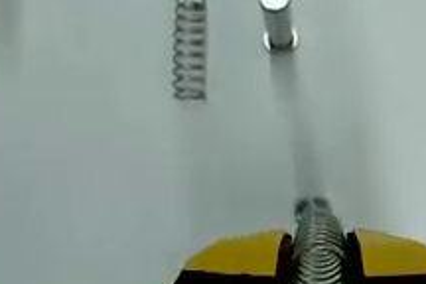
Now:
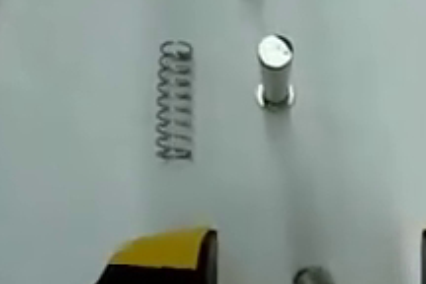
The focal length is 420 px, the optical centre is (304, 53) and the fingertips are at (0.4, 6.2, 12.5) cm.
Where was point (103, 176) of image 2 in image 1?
[124, 118]
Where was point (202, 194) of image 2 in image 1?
[214, 131]
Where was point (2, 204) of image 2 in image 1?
[32, 152]
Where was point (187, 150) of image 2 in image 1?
[200, 91]
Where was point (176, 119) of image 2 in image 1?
[190, 63]
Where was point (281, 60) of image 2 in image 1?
[279, 3]
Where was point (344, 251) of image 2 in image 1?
[345, 185]
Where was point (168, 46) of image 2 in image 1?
out of view
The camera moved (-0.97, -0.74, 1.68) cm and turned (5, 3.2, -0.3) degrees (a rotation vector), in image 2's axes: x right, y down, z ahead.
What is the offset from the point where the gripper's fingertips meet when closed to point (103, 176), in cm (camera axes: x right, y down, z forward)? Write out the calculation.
Same point in image 1: (124, 118)
Lens distortion: too large to triangulate
Depth by eye ≈ 17.0 cm
Right of the camera ≈ -9.2 cm
Down from the camera ≈ 5.6 cm
Offset = (right, down, depth) − fingertips = (-9.2, 5.6, 17.0) − (0.4, 6.2, 12.5) = (-9.6, -0.6, 4.5) cm
Between the fingers? no
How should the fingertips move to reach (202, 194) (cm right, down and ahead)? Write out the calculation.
Same point in image 1: (214, 131)
Lens distortion: too large to triangulate
Depth by eye ≈ 17.2 cm
Right of the camera ≈ -4.5 cm
Down from the camera ≈ 6.1 cm
Offset = (right, down, depth) − fingertips = (-4.5, 6.1, 17.2) − (0.4, 6.2, 12.5) = (-4.9, -0.1, 4.7) cm
Between the fingers? no
